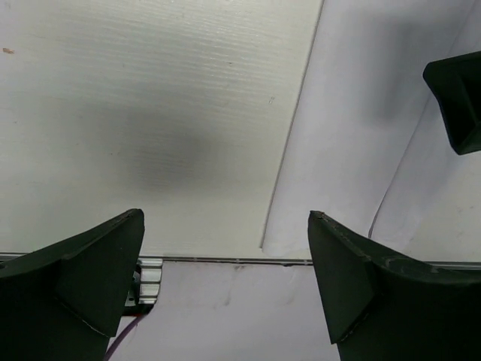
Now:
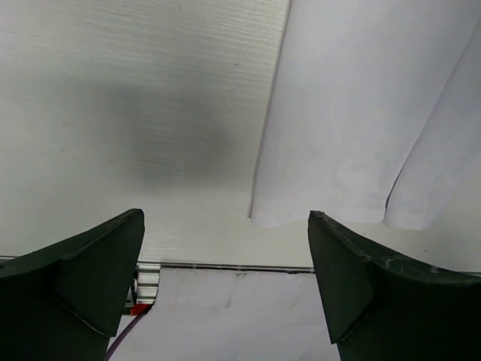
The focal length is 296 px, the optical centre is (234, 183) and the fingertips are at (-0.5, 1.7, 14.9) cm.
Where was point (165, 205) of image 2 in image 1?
[164, 207]
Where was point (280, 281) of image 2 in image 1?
[277, 275]
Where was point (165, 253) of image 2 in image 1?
[167, 247]
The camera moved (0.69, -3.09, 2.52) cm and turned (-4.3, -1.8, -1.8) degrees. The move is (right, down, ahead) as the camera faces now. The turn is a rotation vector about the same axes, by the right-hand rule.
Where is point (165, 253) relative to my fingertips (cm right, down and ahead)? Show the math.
In image 1: (167, 247)
Lens distortion: small
Corrected for the turn = (167, 247) rotated by (4.3, 1.8, 1.8) degrees = (176, 222)
Disparity in y = 222 - 253 = -31 px
Pixels from centre = 222 - 183 = 39 px
Depth = (focal length × move down - pixels from centre × move ahead) / disparity = (296 × (-3.09) - 39 × 2.52) / (-31) = (-914.64 - 98.28) / (-31) = -1012.92 / (-31) = 32.7 cm
Right of the camera = (x - centre x) × depth / focal length = (165 - 234) × 32.7 / 296 = -7.6 cm
Down from the camera = (y - centre y) × depth / focal length = (253 - 183) × 32.7 / 296 = 7.7 cm
Offset = (right, down, depth) - fingertips = (-7.6, 7.7, 32.7) - (-0.5, 1.7, 14.9) = (-7.1, 6.0, 17.8) cm
Would the fingertips close on that exact spot? no
